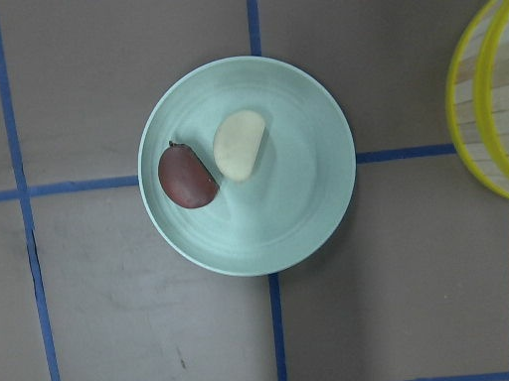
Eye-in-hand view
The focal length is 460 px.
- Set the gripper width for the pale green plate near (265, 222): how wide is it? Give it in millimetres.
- 197 millimetres.
